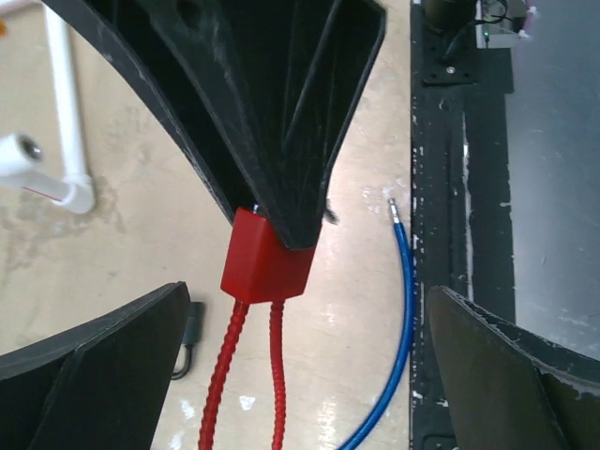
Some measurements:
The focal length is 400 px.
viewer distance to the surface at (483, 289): 0.433 m
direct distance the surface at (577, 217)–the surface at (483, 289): 0.137 m
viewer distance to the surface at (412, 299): 0.444 m
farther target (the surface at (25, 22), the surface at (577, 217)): the surface at (25, 22)
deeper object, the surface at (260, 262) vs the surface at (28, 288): the surface at (28, 288)
